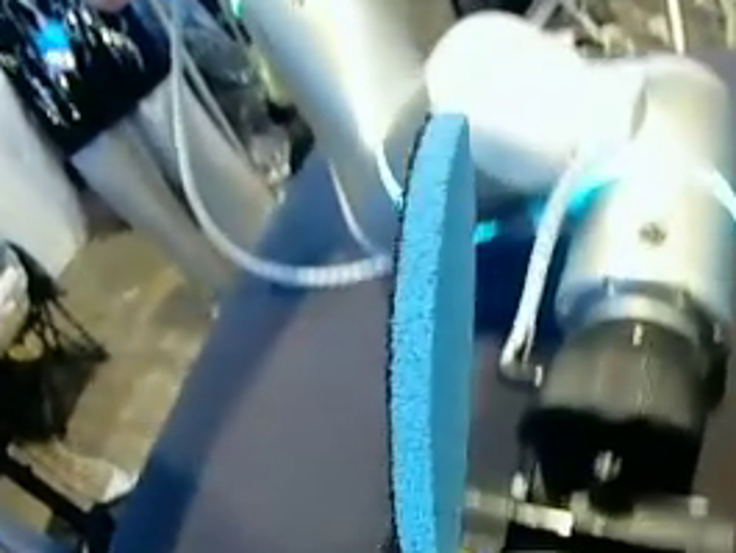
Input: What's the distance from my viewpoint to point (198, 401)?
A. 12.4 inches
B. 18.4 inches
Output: B.
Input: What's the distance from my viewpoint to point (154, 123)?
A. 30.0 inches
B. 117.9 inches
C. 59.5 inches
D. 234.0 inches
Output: C.
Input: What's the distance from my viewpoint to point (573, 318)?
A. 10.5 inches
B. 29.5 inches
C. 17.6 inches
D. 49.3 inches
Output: A.
